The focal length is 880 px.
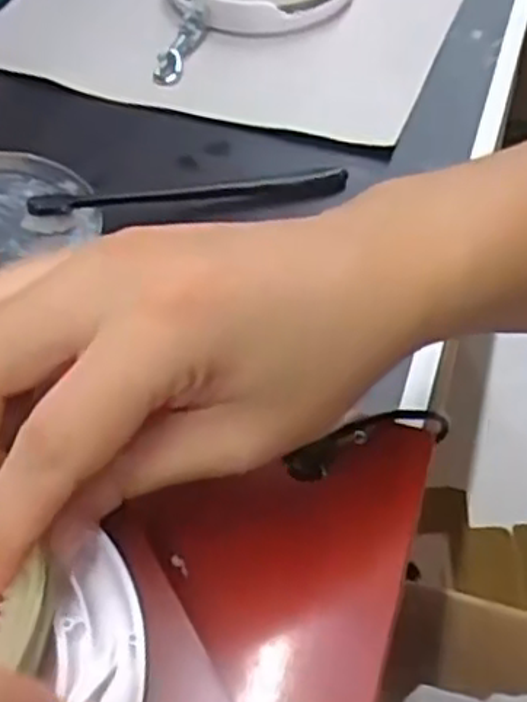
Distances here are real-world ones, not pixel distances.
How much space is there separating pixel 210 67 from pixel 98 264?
1.426 feet

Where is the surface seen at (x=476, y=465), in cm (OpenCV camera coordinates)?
(22.1, 12.1, 96.9)

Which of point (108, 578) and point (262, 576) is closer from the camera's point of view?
point (108, 578)

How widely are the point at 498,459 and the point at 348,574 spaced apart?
686 millimetres

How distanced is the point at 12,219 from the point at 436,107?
0.26m

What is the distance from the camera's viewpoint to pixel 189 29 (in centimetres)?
59.7

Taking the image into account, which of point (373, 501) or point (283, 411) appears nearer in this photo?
point (283, 411)

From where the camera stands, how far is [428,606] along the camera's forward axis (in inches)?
30.92

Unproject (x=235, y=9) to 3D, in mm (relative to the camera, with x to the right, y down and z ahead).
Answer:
(-20, -230, 598)

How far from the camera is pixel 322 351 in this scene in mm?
244

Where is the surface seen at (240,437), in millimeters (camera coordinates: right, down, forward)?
(-7, 24, 245)

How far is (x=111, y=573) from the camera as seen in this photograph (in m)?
0.25

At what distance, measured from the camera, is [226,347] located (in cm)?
22.6

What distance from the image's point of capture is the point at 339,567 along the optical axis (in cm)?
30.9

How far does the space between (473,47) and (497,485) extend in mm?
511

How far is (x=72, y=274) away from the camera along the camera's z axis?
0.23m

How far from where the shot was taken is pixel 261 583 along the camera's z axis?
29.9 cm

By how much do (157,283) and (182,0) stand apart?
44.7 cm

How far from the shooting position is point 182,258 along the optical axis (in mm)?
231

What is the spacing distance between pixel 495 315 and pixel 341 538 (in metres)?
0.09
